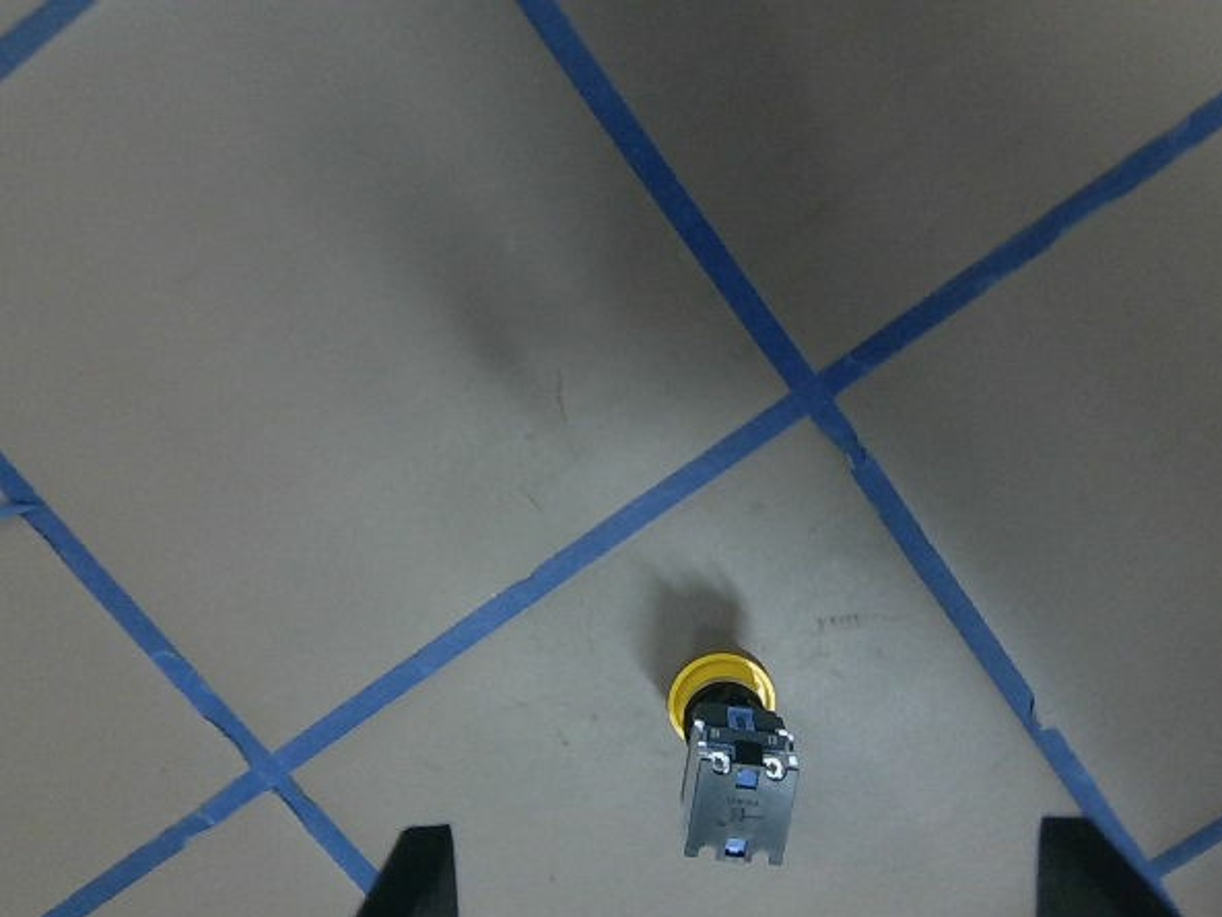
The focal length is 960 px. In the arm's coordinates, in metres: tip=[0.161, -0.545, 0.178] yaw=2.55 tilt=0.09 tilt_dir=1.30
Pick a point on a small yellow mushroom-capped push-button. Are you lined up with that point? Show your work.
Small yellow mushroom-capped push-button: at (730, 773)
Going straight down, the gripper lands at: (689, 558)
Offset right in the picture: about 0.008 m
Offset up in the picture: about -0.045 m
Picture right, in the arm's axes = (cos(yaw), sin(yaw)) = (cos(2.55), sin(2.55)) = (-0.830, 0.558)
Picture up, in the arm's axes = (-sin(yaw), cos(yaw)) = (-0.558, -0.830)
Move = offset right * picture right + offset up * picture up = 0.008 * (-0.830, 0.558) + (-0.045) * (-0.558, -0.830) = (0.018, 0.042) m
Target = tip + move = (0.161, -0.545) + (0.018, 0.042) = (0.179, -0.503) m
Length of the move = sqrt(0.018^2 + 0.042^2) = 0.046 m
Lined up (within 0.02 m)? 0.046 >= 0.02, so no
